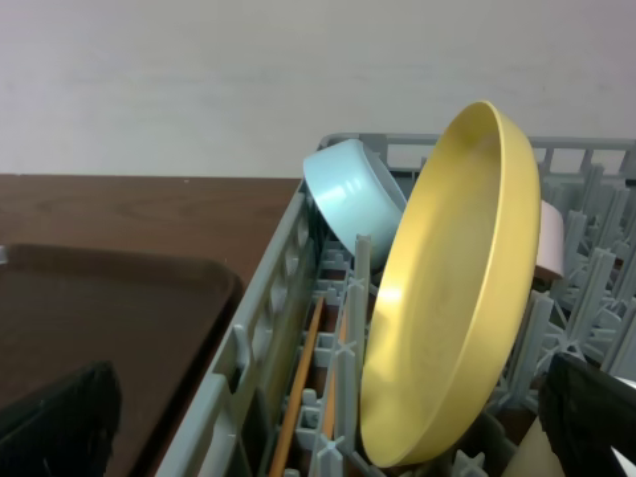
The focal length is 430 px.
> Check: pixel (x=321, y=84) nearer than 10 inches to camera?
no
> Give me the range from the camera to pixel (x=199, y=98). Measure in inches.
22.7 inches
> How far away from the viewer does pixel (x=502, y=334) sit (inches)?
5.1 inches
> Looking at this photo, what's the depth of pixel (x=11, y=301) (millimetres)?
396 millimetres
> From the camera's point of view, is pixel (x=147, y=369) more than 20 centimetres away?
yes
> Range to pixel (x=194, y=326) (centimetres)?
36.0 centimetres
